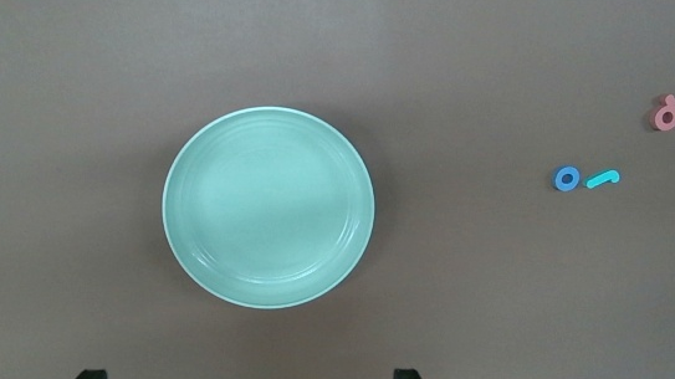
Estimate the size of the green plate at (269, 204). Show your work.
Actual size ≈ 19.8 cm
Edges: (163, 207), (373, 207)
Size in pixels = 373 - 163 = 210 px
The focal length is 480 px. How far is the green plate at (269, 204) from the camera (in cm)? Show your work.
Depth = focal length · actual size / size in pixels = 480 · 19.8 / 210 = 45.3 cm
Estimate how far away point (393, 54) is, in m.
0.442
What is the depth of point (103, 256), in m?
0.484
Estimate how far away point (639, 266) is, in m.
0.508
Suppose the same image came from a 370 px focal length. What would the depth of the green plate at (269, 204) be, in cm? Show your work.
Depth = focal length · actual size / size in pixels = 370 · 19.8 / 210 = 34.9 cm
